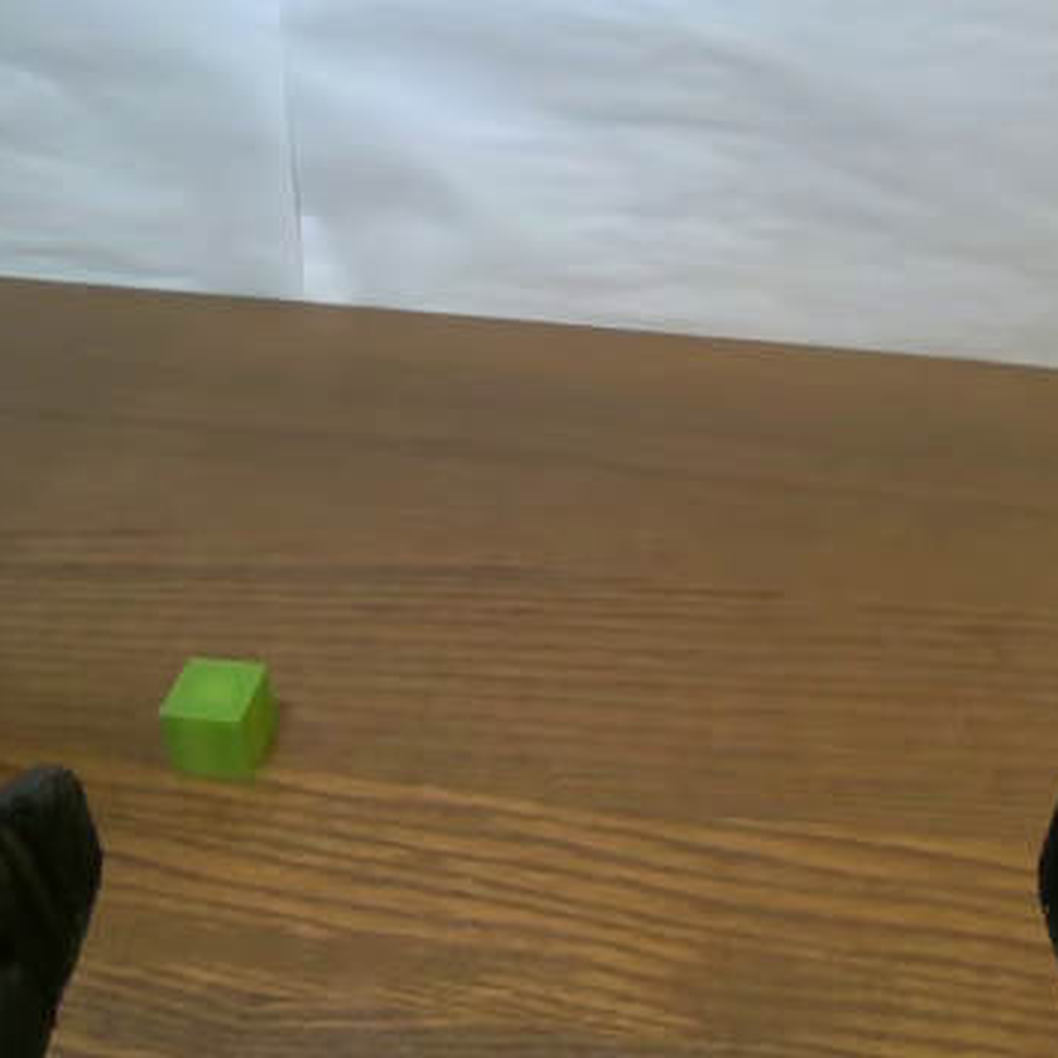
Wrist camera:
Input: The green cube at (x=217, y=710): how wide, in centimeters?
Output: 3.5
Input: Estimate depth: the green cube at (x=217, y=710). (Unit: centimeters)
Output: 31.0
